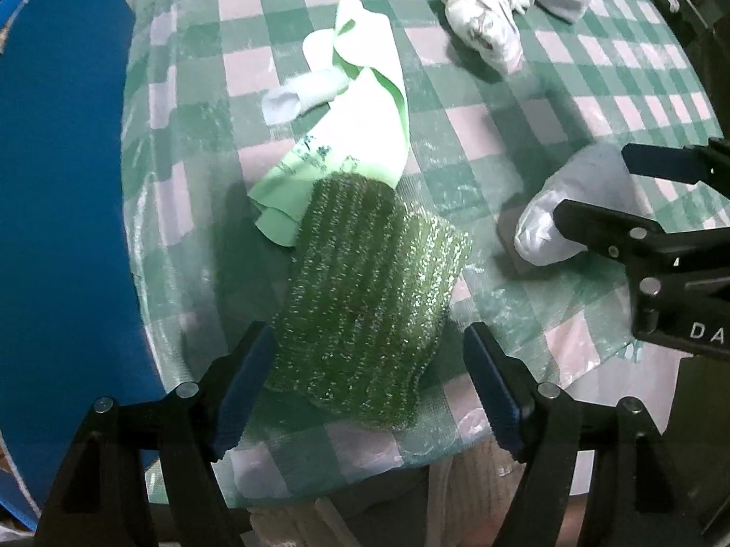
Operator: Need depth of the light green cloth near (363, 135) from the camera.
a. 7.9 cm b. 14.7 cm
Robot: b.
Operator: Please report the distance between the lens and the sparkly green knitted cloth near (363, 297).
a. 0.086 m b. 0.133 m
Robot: b.
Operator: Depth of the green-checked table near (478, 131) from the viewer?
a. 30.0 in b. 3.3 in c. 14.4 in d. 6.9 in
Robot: d.
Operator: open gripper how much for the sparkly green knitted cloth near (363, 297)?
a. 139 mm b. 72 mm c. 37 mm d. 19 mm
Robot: b.
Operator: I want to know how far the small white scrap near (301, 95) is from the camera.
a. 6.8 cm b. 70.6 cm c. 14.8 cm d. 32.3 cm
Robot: c.
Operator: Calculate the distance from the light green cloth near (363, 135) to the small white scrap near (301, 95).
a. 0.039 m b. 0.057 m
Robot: a.
